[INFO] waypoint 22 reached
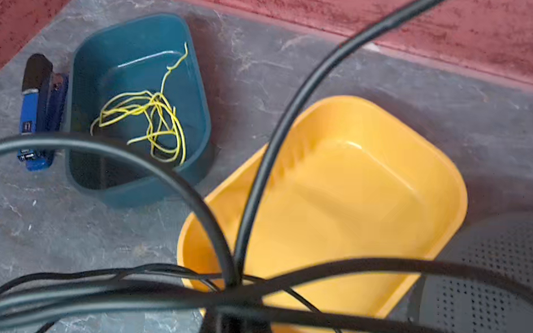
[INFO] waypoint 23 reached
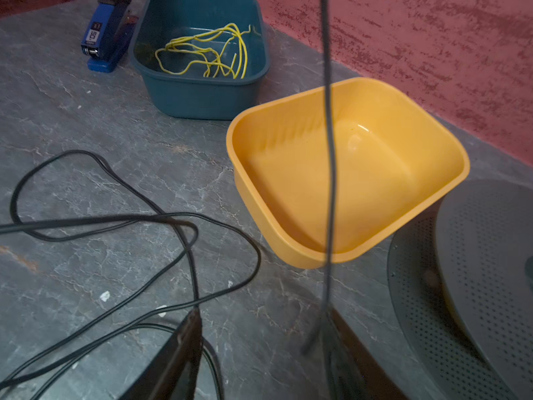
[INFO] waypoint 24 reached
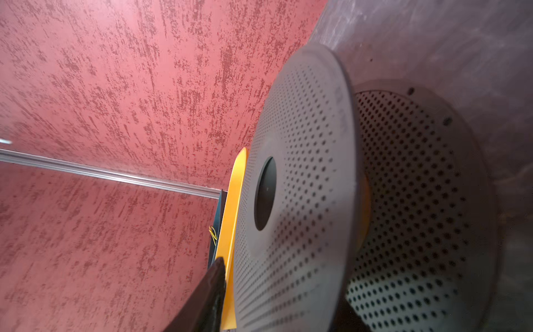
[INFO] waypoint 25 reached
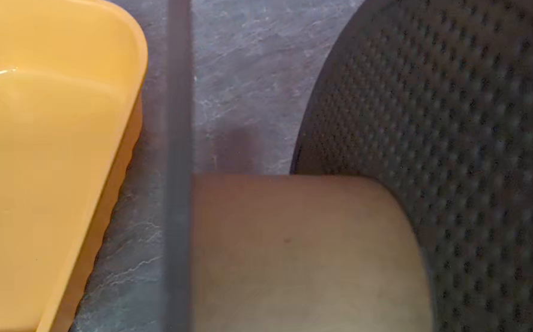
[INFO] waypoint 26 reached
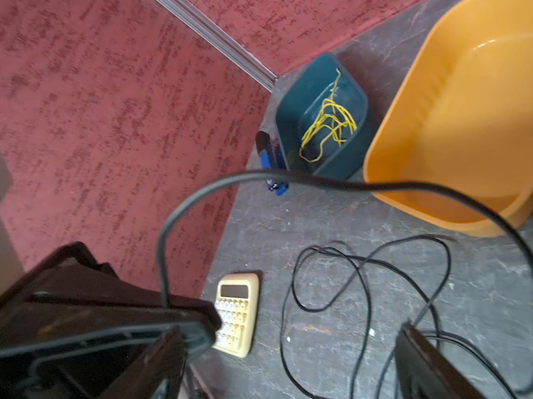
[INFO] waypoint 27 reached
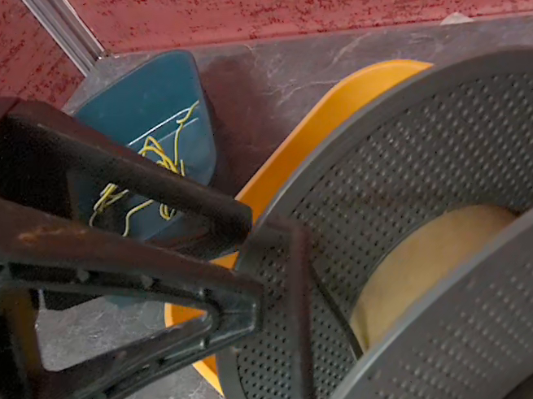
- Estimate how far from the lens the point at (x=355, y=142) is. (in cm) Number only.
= 17.4
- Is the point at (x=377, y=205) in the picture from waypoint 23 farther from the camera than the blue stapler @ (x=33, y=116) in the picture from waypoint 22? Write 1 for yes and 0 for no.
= 0
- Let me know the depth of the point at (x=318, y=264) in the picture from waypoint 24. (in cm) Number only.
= 6.1
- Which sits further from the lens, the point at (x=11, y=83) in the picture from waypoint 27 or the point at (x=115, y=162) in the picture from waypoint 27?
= point at (x=11, y=83) in the picture from waypoint 27
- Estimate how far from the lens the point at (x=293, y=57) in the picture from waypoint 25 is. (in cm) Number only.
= 33.9
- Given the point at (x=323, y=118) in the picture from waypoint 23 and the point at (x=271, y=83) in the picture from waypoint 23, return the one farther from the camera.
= point at (x=271, y=83) in the picture from waypoint 23
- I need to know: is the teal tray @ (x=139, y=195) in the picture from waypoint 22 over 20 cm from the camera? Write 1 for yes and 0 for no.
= 1
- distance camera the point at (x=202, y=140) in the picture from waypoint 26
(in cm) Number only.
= 73.5
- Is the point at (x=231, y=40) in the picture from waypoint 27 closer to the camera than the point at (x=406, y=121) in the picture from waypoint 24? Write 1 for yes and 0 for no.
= 0
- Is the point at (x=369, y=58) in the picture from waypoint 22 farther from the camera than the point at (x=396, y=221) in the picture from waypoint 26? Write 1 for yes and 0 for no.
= 1
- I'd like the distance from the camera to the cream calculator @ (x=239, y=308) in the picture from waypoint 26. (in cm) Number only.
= 49.4
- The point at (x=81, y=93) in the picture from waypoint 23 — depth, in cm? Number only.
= 29.1
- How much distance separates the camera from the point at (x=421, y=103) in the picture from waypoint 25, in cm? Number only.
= 12.4
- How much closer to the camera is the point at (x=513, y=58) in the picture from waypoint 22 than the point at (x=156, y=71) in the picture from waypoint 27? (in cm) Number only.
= 12.1
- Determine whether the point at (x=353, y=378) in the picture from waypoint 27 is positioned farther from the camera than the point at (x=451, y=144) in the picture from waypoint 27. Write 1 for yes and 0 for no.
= 0
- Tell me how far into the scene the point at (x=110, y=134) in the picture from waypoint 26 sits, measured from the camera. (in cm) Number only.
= 62.2
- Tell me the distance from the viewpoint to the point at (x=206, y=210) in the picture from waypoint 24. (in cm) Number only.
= 91.0
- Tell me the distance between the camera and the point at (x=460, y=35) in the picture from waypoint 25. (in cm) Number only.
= 11.4
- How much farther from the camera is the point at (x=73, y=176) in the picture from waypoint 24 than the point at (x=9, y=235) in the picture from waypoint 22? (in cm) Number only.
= 35.4
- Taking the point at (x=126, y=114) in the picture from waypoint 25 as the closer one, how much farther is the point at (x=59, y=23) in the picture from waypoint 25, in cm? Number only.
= 4.7
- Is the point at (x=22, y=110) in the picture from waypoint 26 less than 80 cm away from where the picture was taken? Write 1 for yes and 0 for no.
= 1
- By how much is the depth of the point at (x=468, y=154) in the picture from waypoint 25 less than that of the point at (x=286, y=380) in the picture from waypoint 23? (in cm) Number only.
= 7.2
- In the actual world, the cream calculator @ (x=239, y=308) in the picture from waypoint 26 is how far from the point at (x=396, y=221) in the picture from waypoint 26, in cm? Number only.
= 31.2
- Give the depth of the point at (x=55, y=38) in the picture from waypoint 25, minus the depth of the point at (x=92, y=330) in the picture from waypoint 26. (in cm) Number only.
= 16.6
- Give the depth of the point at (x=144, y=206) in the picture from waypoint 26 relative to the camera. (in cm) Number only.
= 66.7
